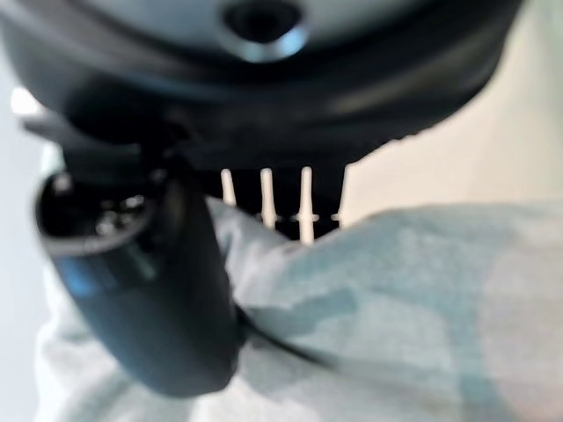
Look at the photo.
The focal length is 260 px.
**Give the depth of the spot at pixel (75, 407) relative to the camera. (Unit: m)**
roughly 0.117 m

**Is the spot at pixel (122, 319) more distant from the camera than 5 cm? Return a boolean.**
true

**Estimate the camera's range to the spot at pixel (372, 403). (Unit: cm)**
roughly 9.0 cm

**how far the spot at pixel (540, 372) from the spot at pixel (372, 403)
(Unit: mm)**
roughly 53 mm

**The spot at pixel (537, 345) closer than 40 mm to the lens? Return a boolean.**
false

